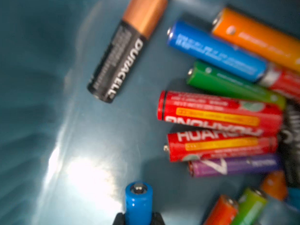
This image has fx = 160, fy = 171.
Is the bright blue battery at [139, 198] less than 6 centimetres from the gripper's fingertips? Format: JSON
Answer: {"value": true}
